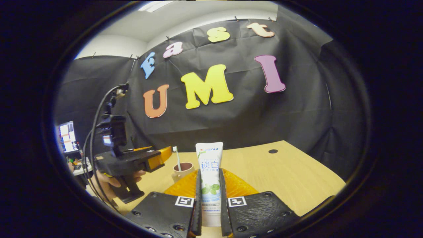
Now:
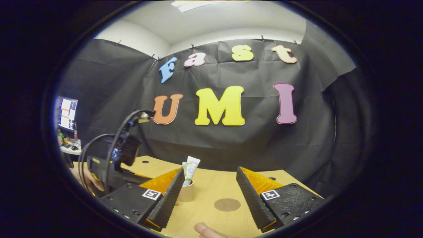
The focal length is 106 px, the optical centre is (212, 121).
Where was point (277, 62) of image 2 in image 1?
[255, 37]
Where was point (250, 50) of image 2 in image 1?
[225, 30]
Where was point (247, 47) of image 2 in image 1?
[222, 29]
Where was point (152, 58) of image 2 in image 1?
[130, 58]
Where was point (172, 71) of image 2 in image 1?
[153, 65]
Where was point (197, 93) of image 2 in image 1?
[181, 79]
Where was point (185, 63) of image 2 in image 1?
[164, 55]
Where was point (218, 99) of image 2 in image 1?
[203, 80]
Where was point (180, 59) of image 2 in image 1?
[159, 52]
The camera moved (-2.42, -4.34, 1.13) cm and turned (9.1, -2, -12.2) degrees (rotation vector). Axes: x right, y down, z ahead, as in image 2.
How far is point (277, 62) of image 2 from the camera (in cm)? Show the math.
In image 1: (255, 37)
Lens distortion: too large to triangulate
Depth by eye ≈ 61.5 cm
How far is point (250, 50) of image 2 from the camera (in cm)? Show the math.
In image 1: (225, 30)
Lens distortion: too large to triangulate
Depth by eye ≈ 73.6 cm
